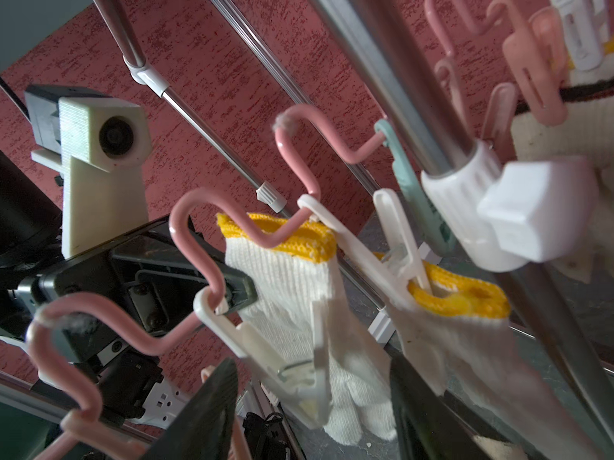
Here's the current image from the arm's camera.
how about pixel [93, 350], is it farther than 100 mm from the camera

Yes

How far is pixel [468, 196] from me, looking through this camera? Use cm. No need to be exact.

9 cm

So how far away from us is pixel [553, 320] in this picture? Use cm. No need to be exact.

13 cm

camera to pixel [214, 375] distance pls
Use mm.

84 mm

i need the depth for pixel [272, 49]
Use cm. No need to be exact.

79 cm

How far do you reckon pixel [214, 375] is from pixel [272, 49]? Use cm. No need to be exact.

90 cm

